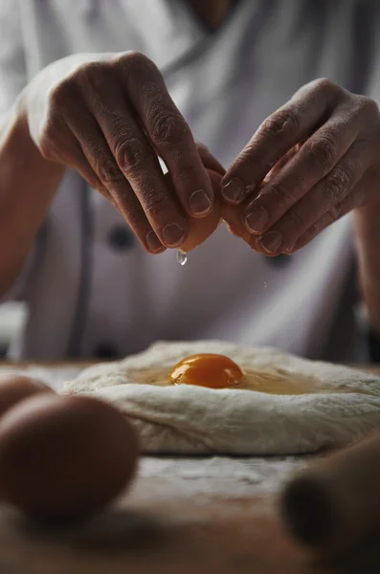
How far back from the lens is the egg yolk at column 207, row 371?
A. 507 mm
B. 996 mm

A

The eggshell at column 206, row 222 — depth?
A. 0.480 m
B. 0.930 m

A

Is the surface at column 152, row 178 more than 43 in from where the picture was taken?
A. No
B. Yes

A

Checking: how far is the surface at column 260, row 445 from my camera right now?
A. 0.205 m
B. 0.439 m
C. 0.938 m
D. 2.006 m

B

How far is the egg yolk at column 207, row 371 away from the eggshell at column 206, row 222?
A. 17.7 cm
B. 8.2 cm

B

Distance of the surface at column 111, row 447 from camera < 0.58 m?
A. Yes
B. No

A

